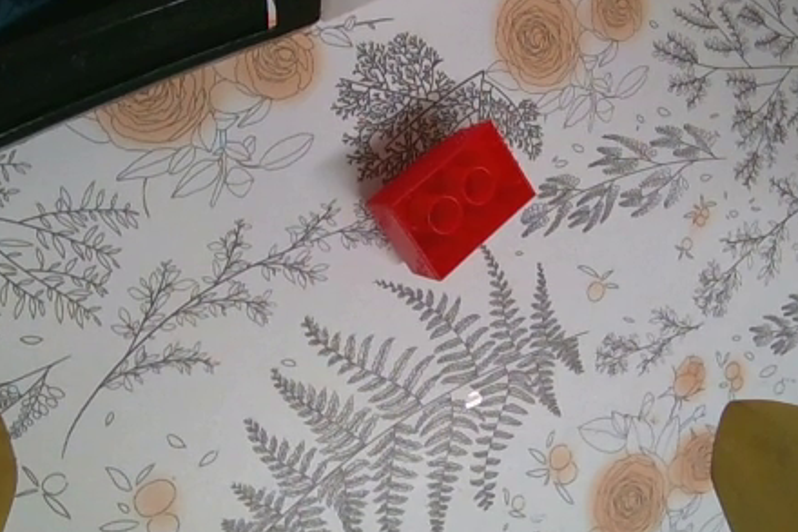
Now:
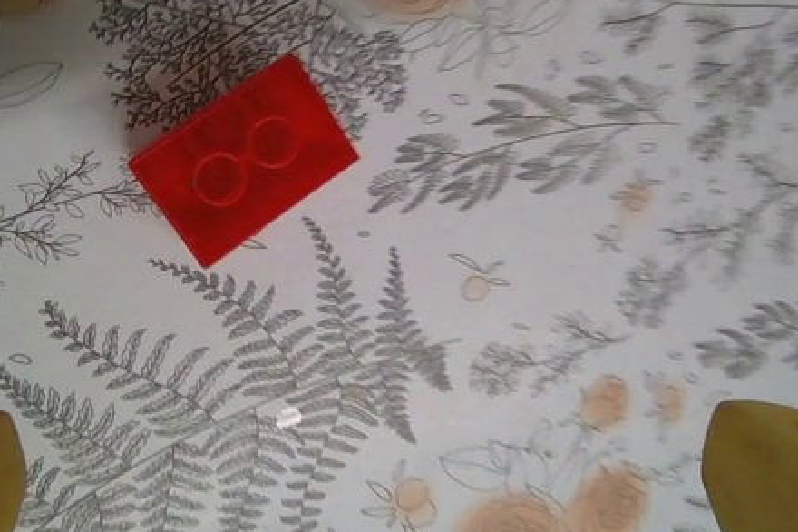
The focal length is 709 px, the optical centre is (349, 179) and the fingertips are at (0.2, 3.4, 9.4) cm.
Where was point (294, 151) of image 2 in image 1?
[491, 191]
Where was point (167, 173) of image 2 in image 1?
[412, 212]
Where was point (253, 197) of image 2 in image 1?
[465, 227]
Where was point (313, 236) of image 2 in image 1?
[485, 256]
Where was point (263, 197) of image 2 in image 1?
[472, 226]
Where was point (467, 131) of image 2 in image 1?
[584, 171]
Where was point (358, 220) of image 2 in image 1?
[514, 243]
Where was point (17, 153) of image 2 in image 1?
[284, 203]
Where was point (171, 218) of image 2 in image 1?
[413, 246]
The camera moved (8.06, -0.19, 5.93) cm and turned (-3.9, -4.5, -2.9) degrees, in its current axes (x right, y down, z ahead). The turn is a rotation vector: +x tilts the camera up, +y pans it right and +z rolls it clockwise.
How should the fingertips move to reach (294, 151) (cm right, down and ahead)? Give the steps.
In image 1: (491, 191)
Lens distortion: small
With the camera's turn undone = (491, 191) rotated by (3.9, 4.5, 2.9) degrees = (551, 151)
Disparity in x = 551 - 294 = 257 px
Pixels from centre = 551 - 349 = 202 px
Depth = (focal length · move right - pixels from centre · move ahead) / disparity = (709 · 8.06 - 202 · 5.93) / 257 = (5714.54 - 1197.86) / 257 = 4516.68 / 257 = 17.6 cm
Right of the camera = (x - centre x) · depth / focal length = (294 - 349) · 17.6 / 709 = -1.4 cm
Down from the camera = (y - centre y) · depth / focal length = (151 - 179) · 17.6 / 709 = -0.7 cm
Offset = (right, down, depth) - fingertips = (-1.4, -0.7, 17.6) - (0.2, 3.4, 9.4) = (-1.6, -4.1, 8.2) cm
Is that point where the fingertips would close? no
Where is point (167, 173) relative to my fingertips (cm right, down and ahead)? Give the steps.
In image 1: (412, 212)
Lens distortion: small
With the camera's turn undone = (412, 212) rotated by (3.9, 4.5, 2.9) degrees = (468, 168)
Disparity in x = 468 - 167 = 301 px
Pixels from centre = 468 - 349 = 119 px
Depth = (focal length · move right - pixels from centre · move ahead) / disparity = (709 · 8.06 - 119 · 5.93) / 301 = (5714.54 - 705.67) / 301 = 5008.87 / 301 = 16.6 cm
Right of the camera = (x - centre x) · depth / focal length = (167 - 349) · 16.6 / 709 = -4.3 cm
Down from the camera = (y - centre y) · depth / focal length = (173 - 179) · 16.6 / 709 = -0.1 cm
Offset = (right, down, depth) - fingertips = (-4.3, -0.1, 16.6) - (0.2, 3.4, 9.4) = (-4.5, -3.5, 7.2) cm
Is that point where the fingertips would close? no
